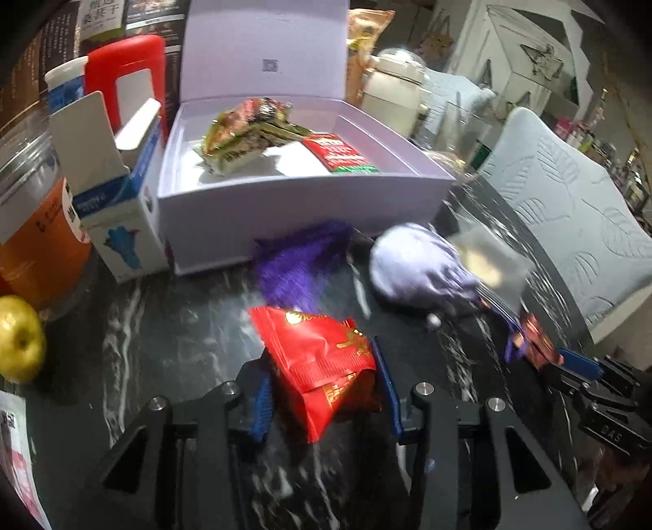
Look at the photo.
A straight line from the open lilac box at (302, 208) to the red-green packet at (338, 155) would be 6.0 inches long.
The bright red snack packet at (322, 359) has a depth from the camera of 3.3 inches.
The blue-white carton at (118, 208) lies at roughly 3.7 inches from the camera.
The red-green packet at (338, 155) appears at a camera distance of 10.2 inches.
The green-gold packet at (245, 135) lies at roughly 7.3 inches from the camera.
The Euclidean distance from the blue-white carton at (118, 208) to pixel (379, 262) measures 6.3 inches.
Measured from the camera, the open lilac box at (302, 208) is 5.7 inches away.
